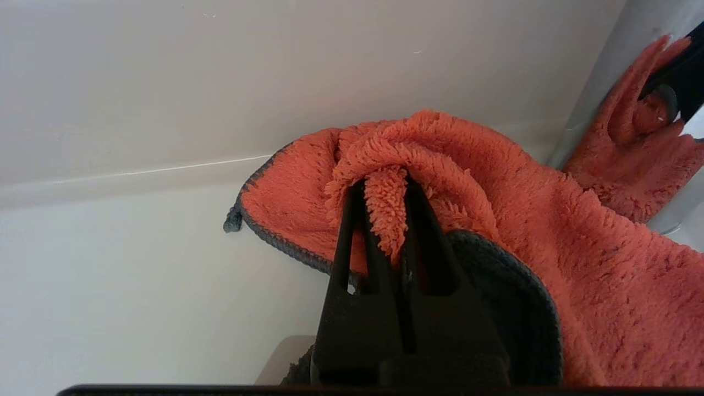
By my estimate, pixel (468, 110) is 20.6 cm from the camera.
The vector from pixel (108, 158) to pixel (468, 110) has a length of 22.0 cm.
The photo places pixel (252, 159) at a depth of 22.3 cm.
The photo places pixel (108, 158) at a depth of 22.0 cm.
